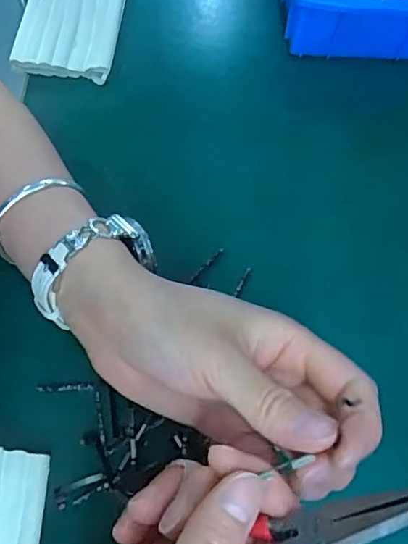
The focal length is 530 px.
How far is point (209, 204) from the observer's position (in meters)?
0.413

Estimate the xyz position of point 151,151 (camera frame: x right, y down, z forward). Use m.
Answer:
(-0.042, -0.097, 0.416)

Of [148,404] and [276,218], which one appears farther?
[276,218]

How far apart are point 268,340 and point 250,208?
0.640ft

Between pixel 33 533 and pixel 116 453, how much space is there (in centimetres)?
5.2

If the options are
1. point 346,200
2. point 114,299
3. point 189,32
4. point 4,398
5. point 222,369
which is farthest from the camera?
point 189,32

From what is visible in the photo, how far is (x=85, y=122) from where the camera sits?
413 mm

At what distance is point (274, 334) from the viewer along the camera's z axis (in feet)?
0.784

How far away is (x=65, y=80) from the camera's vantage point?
1.337 feet

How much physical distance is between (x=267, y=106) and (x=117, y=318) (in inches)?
10.16

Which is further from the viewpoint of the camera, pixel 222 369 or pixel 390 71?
pixel 390 71

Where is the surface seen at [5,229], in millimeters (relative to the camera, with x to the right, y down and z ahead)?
(-110, -24, 291)

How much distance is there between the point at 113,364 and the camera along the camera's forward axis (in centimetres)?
25.4

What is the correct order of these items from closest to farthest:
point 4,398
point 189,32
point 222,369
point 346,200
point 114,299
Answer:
1. point 222,369
2. point 114,299
3. point 4,398
4. point 346,200
5. point 189,32

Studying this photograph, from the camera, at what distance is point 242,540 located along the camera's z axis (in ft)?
0.627

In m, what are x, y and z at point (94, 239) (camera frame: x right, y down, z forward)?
(-0.056, -0.017, 0.268)

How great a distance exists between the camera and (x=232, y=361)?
0.225m

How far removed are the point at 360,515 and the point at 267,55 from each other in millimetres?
359

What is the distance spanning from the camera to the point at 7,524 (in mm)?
274

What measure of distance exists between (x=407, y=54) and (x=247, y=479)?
0.368m

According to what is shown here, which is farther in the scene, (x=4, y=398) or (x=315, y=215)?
(x=315, y=215)

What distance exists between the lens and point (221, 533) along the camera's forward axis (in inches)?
7.39

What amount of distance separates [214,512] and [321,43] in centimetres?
36.2
